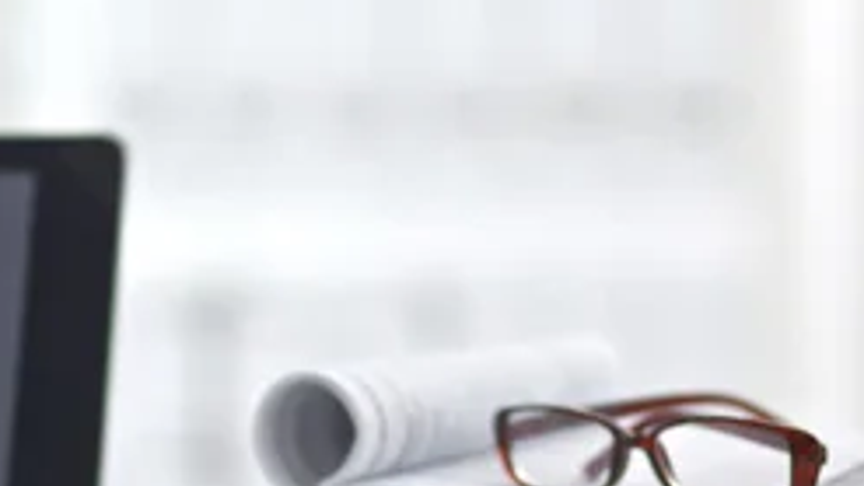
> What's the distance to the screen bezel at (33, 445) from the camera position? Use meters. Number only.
1.54
